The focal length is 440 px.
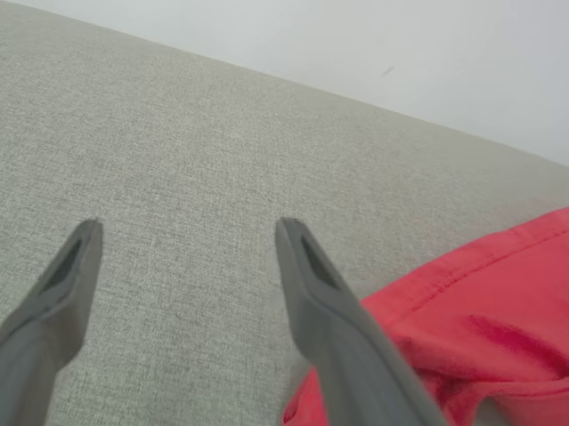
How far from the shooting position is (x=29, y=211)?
0.201 m

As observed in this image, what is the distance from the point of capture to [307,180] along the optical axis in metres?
0.306

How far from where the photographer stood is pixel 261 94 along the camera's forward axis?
1.299ft

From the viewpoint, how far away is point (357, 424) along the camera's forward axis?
0.225 ft

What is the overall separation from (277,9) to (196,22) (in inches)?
4.38

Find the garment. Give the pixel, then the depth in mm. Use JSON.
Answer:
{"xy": [548, 335], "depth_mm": 253}

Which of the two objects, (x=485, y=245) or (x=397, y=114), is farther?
(x=397, y=114)

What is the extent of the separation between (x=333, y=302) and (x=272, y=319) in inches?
5.31

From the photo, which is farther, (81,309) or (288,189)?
(288,189)

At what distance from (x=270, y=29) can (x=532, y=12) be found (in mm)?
336

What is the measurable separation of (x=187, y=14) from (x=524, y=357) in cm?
54.8

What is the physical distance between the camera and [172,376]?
0.581ft

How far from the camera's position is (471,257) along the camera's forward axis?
0.980 ft

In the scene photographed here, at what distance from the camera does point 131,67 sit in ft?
1.161

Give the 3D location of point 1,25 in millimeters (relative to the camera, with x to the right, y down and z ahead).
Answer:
(-251, -172, 340)

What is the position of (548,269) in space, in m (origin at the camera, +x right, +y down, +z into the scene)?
(0.171, 0.037, 0.321)

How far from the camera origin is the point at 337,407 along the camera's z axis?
0.075 m

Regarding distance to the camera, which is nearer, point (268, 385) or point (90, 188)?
point (268, 385)
